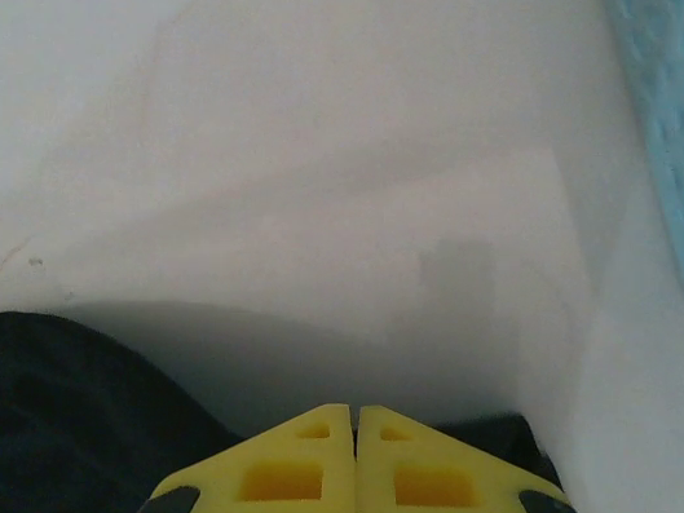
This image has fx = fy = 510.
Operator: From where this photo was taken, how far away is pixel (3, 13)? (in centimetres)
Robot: It's 23.7 cm away.
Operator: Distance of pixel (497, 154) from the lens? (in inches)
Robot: Approximately 7.5 in.
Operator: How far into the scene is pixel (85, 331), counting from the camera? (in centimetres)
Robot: 21.6 cm.
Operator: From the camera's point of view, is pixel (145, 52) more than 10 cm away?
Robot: Yep
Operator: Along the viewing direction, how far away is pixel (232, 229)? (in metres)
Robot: Around 0.212 m.
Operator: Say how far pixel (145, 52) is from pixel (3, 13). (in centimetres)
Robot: ~7.8 cm
